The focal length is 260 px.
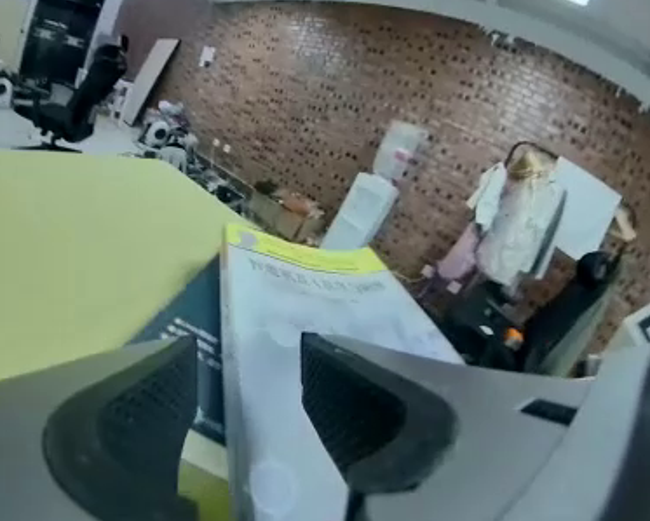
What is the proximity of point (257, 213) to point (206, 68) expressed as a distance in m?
2.666

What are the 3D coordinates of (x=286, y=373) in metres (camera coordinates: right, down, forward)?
(-0.020, 0.068, 0.155)

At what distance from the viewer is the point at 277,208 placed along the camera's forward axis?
2268mm

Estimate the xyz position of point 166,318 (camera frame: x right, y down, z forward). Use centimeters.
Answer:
(-9.9, 4.1, 15.0)

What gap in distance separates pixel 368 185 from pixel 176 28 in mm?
4492

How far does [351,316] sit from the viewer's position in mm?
229

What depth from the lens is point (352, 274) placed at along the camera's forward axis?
0.302 metres

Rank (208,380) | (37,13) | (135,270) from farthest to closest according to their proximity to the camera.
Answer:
(37,13)
(135,270)
(208,380)

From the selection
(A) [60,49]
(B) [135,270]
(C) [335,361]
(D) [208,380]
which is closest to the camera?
(C) [335,361]

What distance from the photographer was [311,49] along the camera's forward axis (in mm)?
2398

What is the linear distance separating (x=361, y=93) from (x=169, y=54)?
3548 mm

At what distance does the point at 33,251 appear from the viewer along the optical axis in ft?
0.455

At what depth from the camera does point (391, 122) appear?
2.264m

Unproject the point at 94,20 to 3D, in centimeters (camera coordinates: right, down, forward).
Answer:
(-407.8, -453.9, 240.3)

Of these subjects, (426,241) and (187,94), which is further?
(187,94)

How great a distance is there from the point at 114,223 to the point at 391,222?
235.2 centimetres

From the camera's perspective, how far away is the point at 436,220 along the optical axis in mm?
2273

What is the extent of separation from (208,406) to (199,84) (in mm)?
4333

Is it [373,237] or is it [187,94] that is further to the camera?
[187,94]

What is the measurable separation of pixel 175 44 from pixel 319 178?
370.1cm

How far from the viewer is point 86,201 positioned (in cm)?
22.7

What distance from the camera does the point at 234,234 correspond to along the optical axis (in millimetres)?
259

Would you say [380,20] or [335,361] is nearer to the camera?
[335,361]
